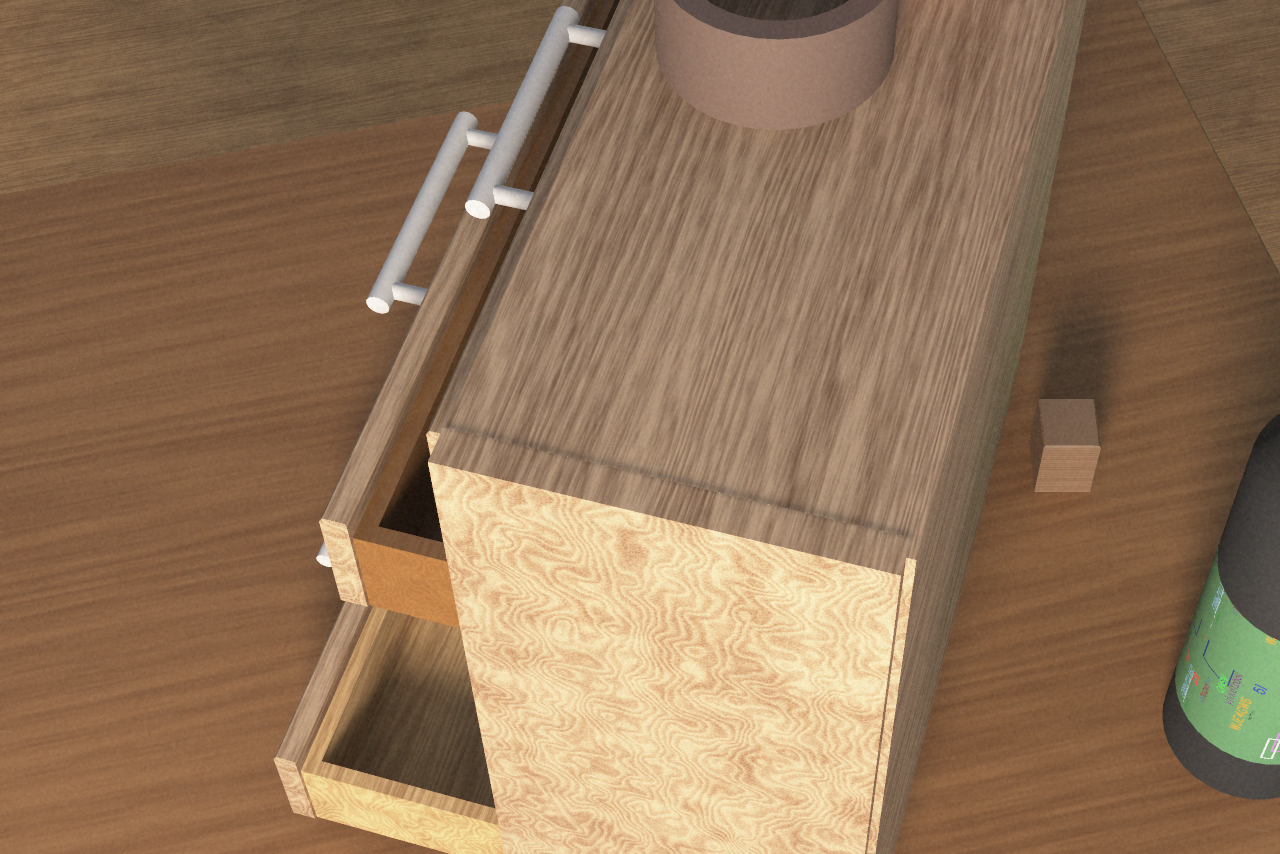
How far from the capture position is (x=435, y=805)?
3.432 feet

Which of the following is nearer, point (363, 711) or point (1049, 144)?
point (1049, 144)

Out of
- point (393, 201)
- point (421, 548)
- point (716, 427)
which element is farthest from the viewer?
point (393, 201)

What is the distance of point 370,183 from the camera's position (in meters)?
1.38

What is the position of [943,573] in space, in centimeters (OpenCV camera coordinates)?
(13.2, 6.4, 92.4)

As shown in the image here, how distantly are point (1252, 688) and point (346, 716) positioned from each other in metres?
0.45

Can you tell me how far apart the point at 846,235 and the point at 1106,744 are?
44.7 cm

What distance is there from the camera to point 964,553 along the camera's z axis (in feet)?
3.63

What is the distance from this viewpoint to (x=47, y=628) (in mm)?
1191

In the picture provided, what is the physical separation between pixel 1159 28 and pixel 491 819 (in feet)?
5.70

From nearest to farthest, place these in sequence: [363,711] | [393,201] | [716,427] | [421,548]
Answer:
[716,427] < [421,548] < [363,711] < [393,201]

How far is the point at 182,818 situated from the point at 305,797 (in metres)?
0.08

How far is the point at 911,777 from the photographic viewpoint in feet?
3.59

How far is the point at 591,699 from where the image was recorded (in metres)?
0.84

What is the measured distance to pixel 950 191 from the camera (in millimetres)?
804

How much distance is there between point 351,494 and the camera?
33.45 inches

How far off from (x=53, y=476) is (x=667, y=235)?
587 mm

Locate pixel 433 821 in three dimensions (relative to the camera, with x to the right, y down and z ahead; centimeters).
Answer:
(-10.3, 19.7, 106.0)

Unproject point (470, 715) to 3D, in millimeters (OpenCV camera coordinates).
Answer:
(-90, 153, 1130)

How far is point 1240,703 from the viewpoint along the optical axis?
1041 millimetres

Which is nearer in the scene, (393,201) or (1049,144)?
(1049,144)

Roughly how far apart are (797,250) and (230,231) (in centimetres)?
65.7
